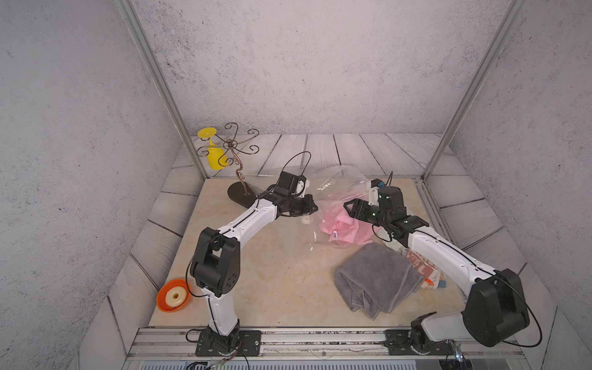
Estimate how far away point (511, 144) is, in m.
0.759
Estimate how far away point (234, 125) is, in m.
0.972
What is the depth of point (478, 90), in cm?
89.4
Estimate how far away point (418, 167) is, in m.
1.237
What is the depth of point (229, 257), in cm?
48.2
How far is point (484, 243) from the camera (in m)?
0.885
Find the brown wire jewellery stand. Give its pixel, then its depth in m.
(231, 144), 0.920 m
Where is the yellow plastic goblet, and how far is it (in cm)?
(216, 155), 98.1 cm
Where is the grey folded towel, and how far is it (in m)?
(375, 280), 0.834 m
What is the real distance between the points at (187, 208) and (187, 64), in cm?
60.5
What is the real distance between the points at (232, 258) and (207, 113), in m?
0.750
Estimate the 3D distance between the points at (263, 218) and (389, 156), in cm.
83.3
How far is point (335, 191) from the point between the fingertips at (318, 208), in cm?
14.5
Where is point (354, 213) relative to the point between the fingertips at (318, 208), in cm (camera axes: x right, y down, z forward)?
11.4, 0.7, -11.9
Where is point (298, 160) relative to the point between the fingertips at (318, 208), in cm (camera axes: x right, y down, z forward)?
-7.3, -16.3, -15.0
